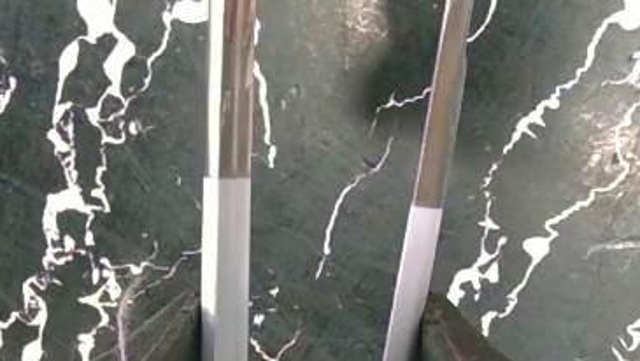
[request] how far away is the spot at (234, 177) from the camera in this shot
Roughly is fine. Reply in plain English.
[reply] The distance between the lens and the spot at (234, 177) is 122 mm.
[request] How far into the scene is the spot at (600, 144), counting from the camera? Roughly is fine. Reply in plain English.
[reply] The camera sees the spot at (600, 144) at a depth of 196 mm.
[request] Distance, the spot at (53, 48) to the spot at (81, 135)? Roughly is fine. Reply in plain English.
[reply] Taking depth into account, the spot at (53, 48) and the spot at (81, 135) are 28 mm apart.
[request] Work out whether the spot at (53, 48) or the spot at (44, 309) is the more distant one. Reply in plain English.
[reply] Of the two, the spot at (53, 48) and the spot at (44, 309), the farther is the spot at (44, 309).
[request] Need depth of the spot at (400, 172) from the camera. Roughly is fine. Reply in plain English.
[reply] From the lens, the spot at (400, 172) is about 215 mm away.
